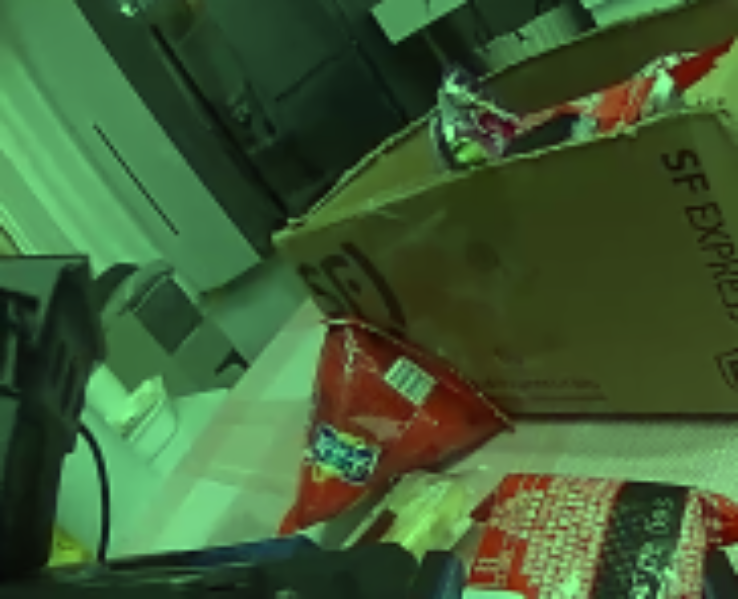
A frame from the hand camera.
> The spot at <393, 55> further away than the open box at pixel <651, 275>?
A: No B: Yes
B: Yes
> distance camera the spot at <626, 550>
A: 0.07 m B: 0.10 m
B: 0.10 m
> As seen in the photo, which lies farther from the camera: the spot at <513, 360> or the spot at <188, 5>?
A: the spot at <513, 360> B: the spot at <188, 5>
B: the spot at <188, 5>
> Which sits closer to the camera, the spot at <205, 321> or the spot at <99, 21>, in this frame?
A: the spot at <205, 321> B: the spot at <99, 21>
A: the spot at <205, 321>
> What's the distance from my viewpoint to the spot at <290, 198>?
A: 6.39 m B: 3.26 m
B: 3.26 m
